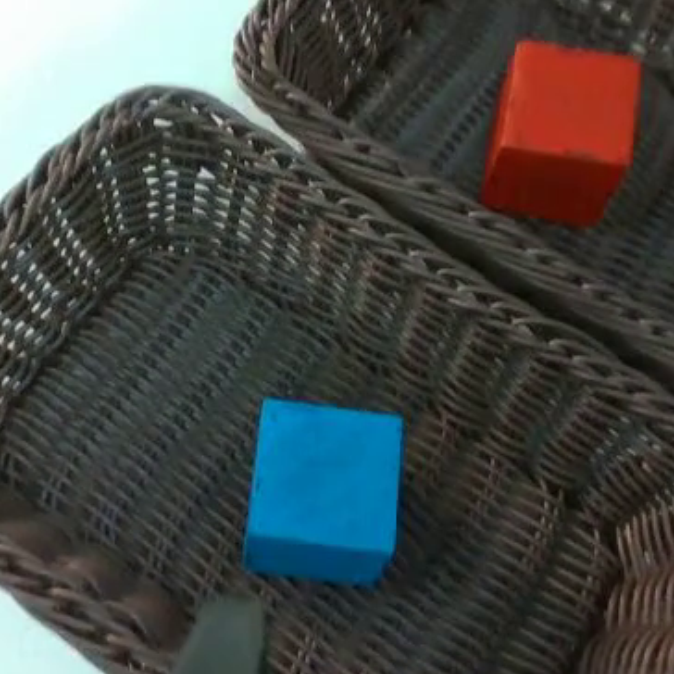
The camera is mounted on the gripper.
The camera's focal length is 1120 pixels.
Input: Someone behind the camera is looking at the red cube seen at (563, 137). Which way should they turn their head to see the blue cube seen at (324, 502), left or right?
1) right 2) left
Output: 2
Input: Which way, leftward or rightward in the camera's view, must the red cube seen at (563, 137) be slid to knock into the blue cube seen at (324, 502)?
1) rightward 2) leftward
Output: 2
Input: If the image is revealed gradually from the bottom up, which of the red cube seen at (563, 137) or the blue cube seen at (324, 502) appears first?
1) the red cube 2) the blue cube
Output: 2
